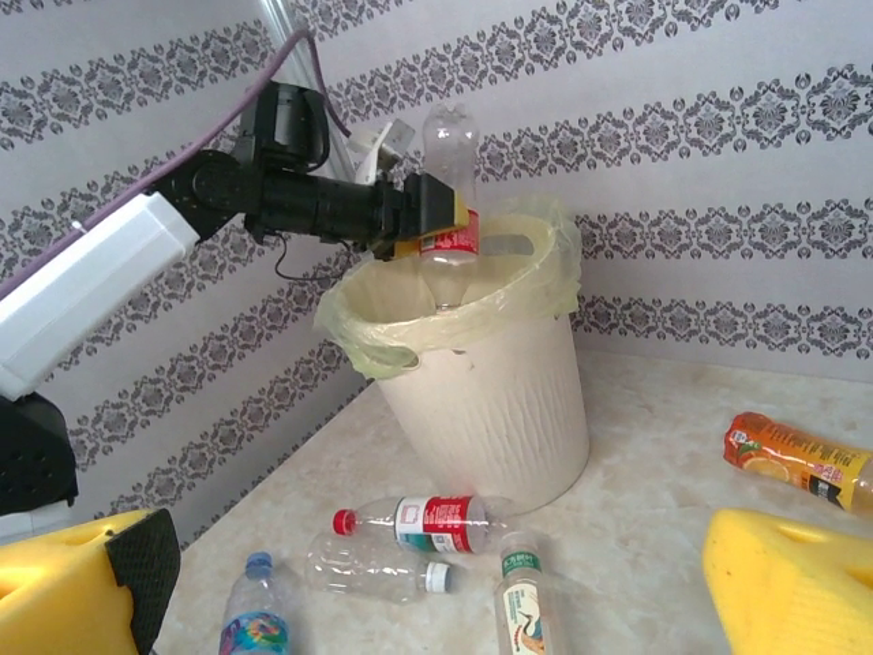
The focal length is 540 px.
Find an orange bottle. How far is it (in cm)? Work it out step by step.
Position in the image: (835, 471)
Edge pixels: (795, 484), (812, 435)
Apparent size = √((812 - 795)² + (484 - 435)²) = 52 px
Physical size ≈ 5.2 cm
Depth = focal length × physical size / apparent size = 540 × 5.2 / 52 = 54.0 cm
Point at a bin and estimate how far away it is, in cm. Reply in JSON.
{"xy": [478, 378], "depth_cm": 53.7}
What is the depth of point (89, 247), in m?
0.387
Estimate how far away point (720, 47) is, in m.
0.558
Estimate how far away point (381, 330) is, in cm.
51.8
